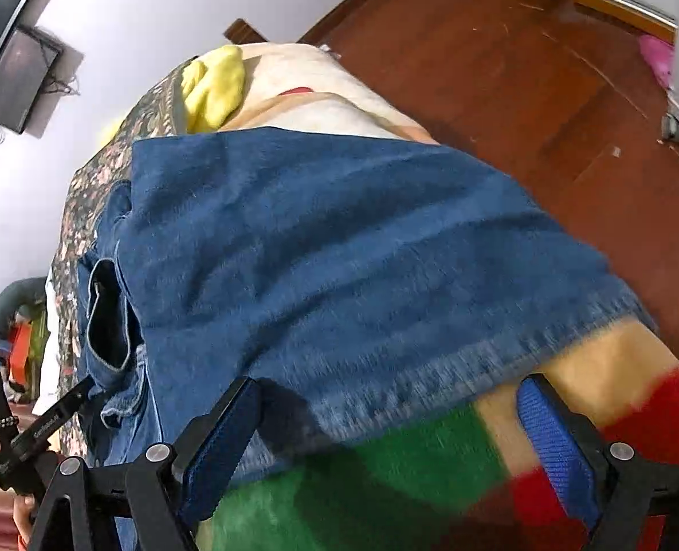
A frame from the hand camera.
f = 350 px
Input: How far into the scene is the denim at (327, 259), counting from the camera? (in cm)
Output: 14.0 cm
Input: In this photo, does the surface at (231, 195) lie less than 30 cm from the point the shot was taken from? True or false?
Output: True
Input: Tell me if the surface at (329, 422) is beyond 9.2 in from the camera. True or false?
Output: False
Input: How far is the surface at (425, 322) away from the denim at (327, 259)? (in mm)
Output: 46 mm
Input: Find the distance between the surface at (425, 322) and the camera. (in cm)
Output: 11.9 cm
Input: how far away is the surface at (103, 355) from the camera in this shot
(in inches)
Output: 8.7 in
